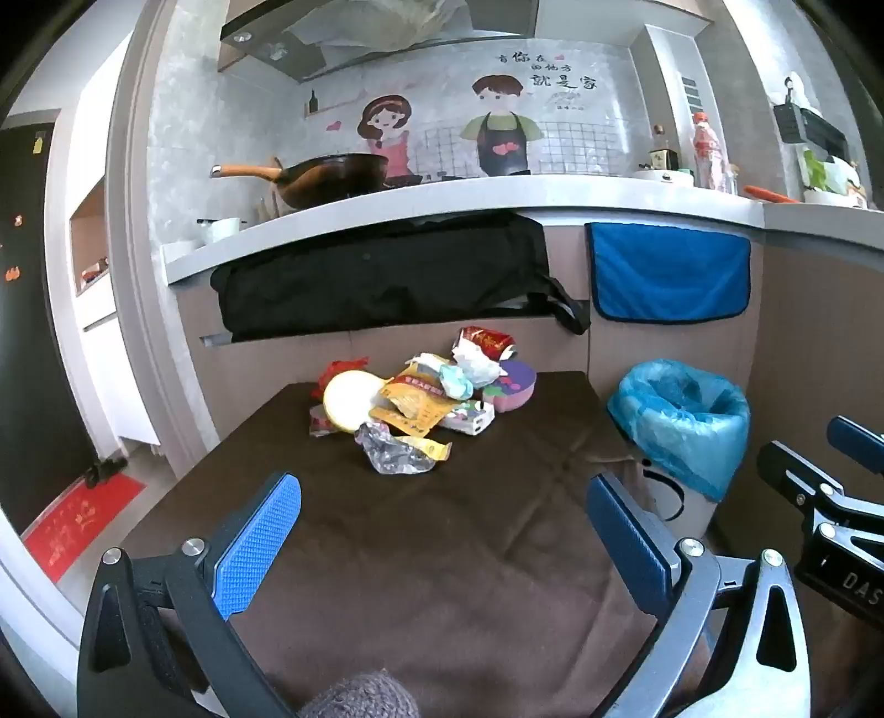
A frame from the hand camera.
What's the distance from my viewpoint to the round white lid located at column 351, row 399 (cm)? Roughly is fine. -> 47 cm
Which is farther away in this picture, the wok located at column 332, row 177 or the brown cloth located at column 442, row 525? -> the wok
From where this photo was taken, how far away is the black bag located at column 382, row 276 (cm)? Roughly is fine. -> 56 cm
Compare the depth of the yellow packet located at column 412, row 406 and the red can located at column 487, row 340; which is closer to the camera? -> the yellow packet
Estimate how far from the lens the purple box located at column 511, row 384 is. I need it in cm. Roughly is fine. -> 48 cm
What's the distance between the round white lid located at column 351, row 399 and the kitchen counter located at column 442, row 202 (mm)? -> 334 mm
